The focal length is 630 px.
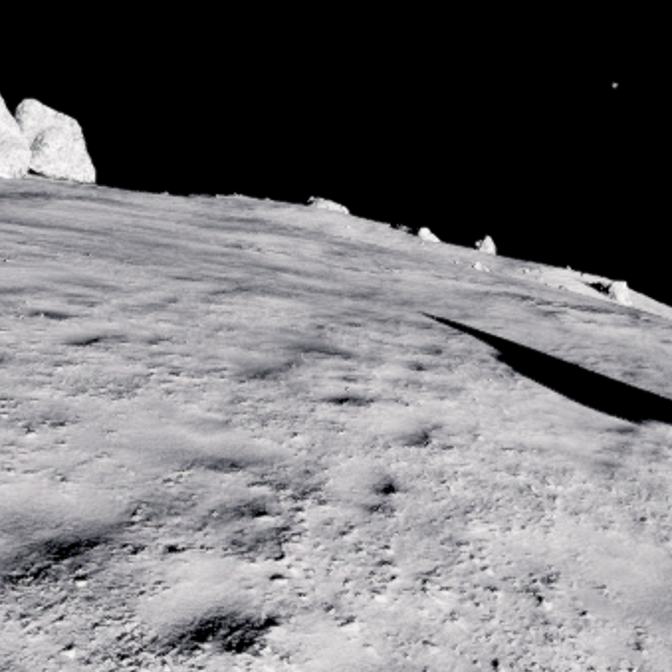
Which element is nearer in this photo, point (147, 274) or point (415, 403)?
point (415, 403)

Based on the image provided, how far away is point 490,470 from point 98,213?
18.3 m

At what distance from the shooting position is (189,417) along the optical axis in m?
6.26

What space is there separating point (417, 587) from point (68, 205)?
2352cm

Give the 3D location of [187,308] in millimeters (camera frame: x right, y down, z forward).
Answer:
(-2405, -486, 10174)

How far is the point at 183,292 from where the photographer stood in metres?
11.1

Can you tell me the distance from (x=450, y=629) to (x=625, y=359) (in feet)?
40.4

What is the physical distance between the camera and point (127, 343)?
25.9 ft

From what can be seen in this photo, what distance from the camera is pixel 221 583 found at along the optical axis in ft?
13.5

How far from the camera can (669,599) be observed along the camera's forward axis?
513 cm

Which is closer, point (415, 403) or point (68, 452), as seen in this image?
point (68, 452)

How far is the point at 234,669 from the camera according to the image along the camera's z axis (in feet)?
11.5

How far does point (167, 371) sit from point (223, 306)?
365 centimetres

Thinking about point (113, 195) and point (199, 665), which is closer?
point (199, 665)

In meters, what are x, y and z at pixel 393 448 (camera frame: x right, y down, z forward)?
(0.58, 1.11, 6.66)

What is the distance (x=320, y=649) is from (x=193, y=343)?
530 cm

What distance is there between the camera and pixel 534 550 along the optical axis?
5.37 metres

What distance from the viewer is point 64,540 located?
13.6 ft

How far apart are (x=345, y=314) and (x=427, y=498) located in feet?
23.7

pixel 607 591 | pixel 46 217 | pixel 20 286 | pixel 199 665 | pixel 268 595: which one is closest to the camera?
pixel 199 665

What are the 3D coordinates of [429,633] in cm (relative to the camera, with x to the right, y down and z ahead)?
(56, 178, 414)

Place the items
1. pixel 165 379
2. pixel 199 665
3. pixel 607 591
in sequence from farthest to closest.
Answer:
1. pixel 165 379
2. pixel 607 591
3. pixel 199 665

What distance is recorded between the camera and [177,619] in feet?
12.3
